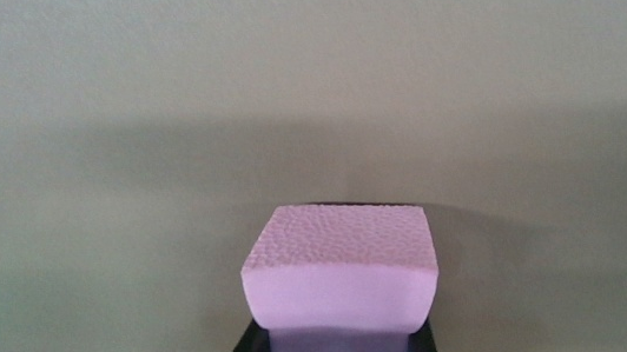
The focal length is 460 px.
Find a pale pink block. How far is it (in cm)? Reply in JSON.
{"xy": [328, 266], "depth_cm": 13.7}
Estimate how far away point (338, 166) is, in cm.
19.5
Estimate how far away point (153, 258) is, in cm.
22.0
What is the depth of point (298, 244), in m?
0.148
